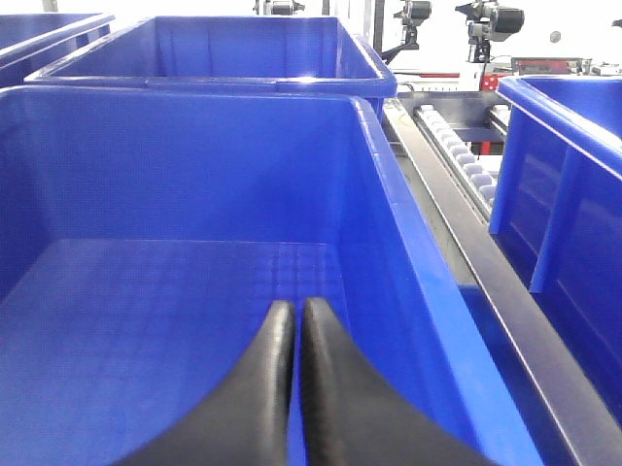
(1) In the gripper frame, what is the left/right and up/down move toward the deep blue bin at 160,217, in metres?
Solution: left: 0.134 / down: 0.112
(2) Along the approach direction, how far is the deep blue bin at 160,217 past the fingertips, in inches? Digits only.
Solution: 13.7
